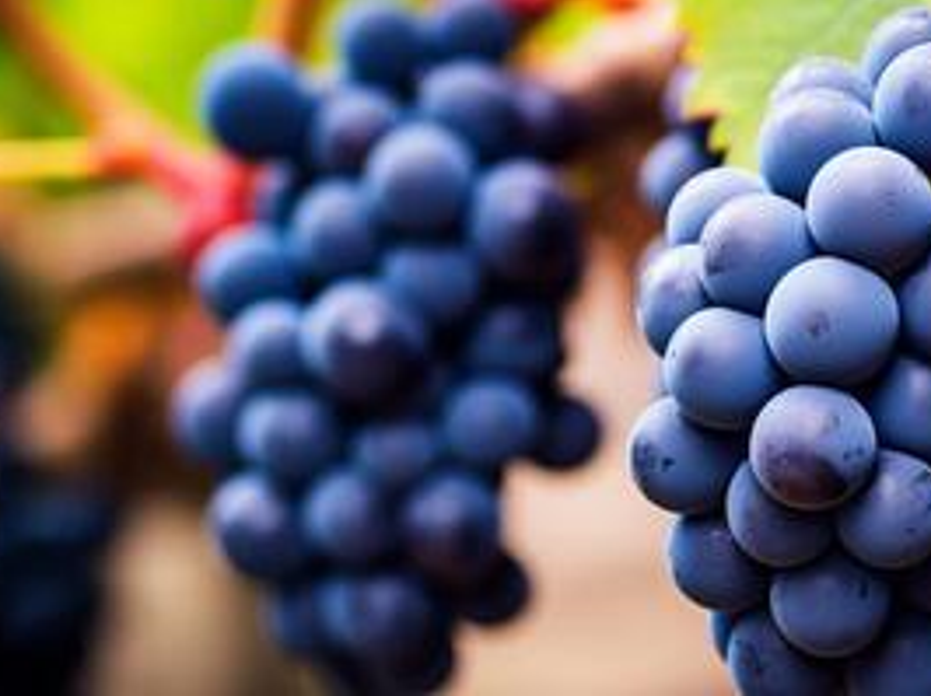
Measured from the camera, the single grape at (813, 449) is 15 inches away.
